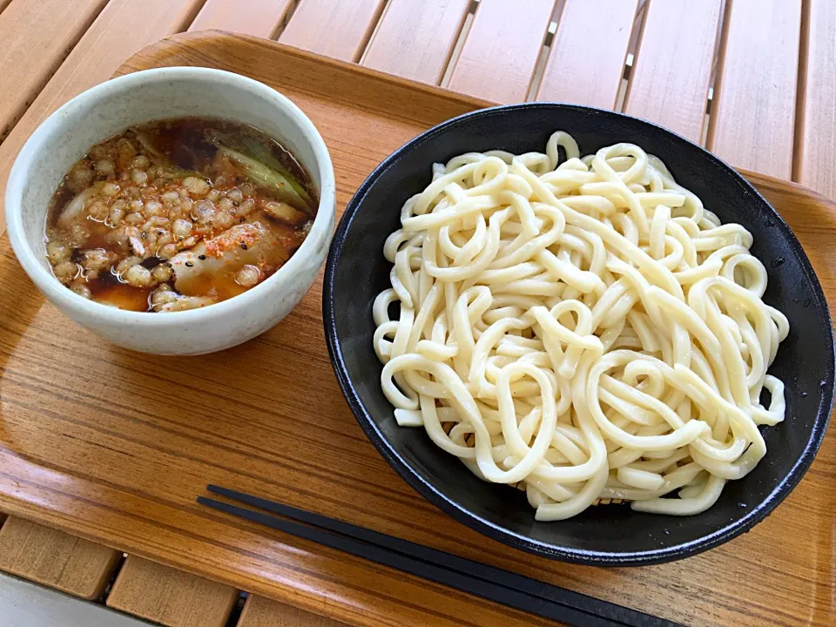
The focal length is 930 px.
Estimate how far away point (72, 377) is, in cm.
40.7
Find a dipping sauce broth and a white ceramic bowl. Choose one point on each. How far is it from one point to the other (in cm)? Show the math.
Dipping sauce broth: at (177, 214), depth ≈ 39.2 cm
White ceramic bowl: at (141, 109), depth ≈ 40.0 cm
Difference in the image plane ≈ 4.9 cm
Depth difference = 40.0 - 39.2 = 0.8 cm
Total distance = sqrt(difference in the image plane^2 + depth difference^2) = sqrt(4.9^2 + 0.8^2) = 5.0 cm
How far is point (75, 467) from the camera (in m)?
0.387
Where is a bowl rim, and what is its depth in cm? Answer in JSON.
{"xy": [135, 84], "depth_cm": 39.0}
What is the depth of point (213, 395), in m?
0.410
